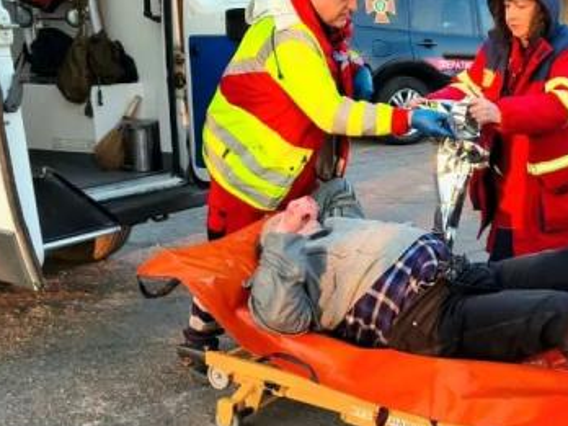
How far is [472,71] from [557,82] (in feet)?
1.70

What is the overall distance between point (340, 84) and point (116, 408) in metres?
1.59

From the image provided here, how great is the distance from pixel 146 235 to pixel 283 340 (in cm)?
358

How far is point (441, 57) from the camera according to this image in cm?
991

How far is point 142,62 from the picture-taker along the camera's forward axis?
18.1 feet

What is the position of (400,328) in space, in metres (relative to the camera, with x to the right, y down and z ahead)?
(0.38, 0.38, 2.64)

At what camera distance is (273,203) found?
335 centimetres

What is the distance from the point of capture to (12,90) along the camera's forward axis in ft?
10.1

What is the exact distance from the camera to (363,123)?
118 inches

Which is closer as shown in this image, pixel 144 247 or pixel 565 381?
pixel 565 381

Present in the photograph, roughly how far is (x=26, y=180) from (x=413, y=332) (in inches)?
59.8

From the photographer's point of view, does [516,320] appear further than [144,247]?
No

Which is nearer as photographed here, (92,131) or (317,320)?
(317,320)

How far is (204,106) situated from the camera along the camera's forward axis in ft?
15.2

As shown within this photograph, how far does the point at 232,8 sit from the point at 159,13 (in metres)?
0.81

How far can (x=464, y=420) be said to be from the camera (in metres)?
2.28

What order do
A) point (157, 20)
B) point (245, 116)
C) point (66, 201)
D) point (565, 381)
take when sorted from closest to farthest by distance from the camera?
1. point (565, 381)
2. point (245, 116)
3. point (66, 201)
4. point (157, 20)

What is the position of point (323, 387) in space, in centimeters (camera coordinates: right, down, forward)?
(13, 57, 265)

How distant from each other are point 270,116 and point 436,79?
23.1 ft

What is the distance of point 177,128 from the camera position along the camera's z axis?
4811 millimetres

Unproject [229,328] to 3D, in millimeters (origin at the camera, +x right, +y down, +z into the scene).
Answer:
(-186, 409, 2919)

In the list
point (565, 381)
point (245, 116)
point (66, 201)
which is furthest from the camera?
point (66, 201)

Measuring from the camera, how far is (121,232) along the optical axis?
3981mm
